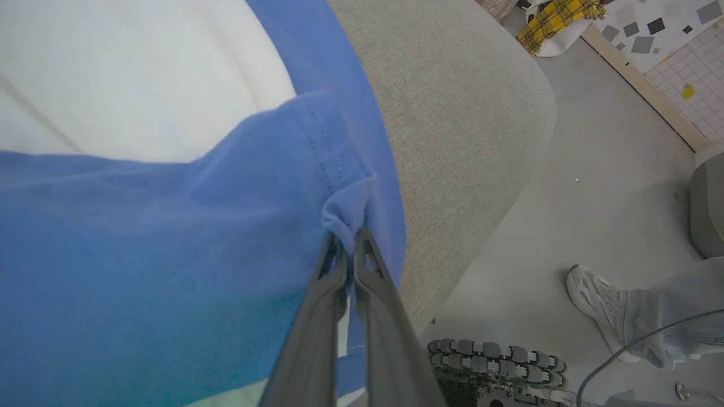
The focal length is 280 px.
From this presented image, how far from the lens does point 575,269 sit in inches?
35.90

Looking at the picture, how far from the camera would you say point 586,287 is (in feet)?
2.952

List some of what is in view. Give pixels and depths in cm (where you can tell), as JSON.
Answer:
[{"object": "yellow checked cloth", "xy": [556, 19]}, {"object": "grey floor", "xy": [594, 141]}, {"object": "pale shoe", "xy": [594, 294], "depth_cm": 88.9}]

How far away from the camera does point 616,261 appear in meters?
0.988

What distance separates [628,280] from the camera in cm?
98.3

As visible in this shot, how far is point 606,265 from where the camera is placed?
3.207 ft
